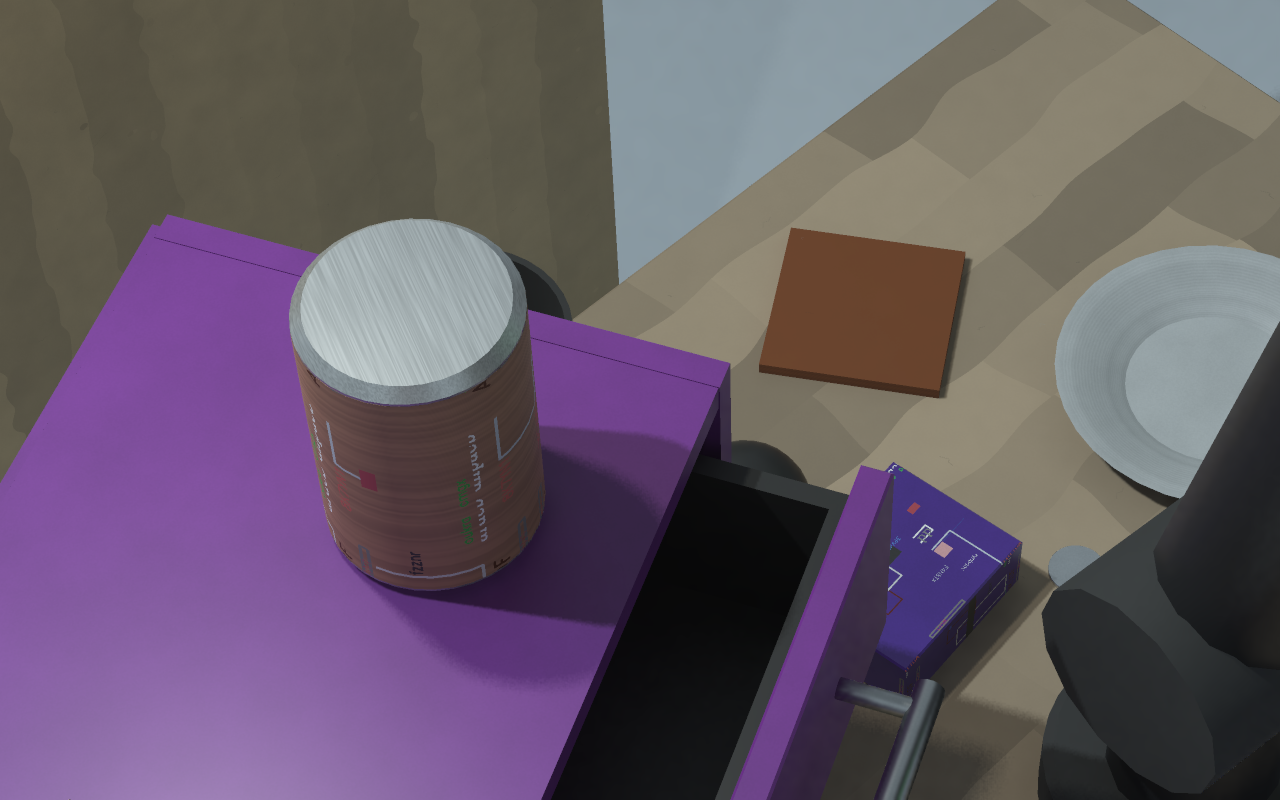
Measured from the camera, the closer of the point at (395, 749) and the tile near (863, 312) is the point at (395, 749).
The z-distance from the camera to the point at (1093, 724) is 1.16m.
In camera coordinates, the can near (420, 402) has a depth of 0.95m.
